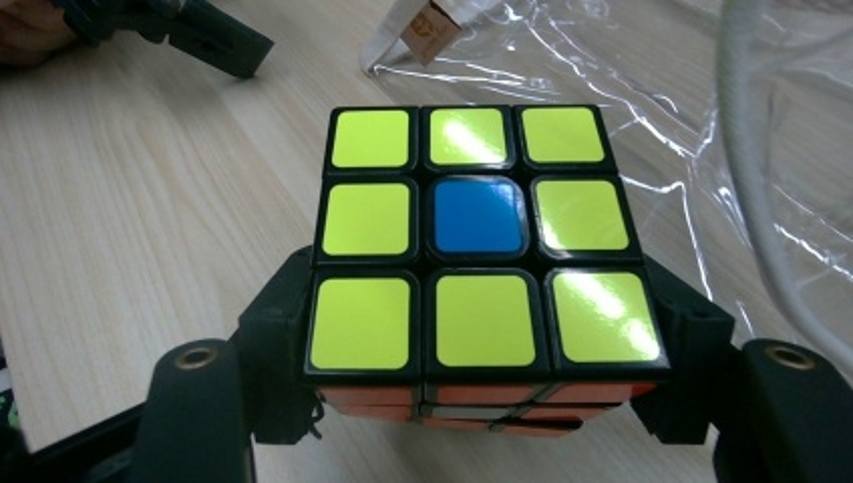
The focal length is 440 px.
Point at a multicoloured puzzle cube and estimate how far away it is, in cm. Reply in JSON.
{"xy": [483, 331], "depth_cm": 5.9}
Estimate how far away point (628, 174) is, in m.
0.188
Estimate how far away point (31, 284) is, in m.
0.159
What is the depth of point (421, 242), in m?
0.067
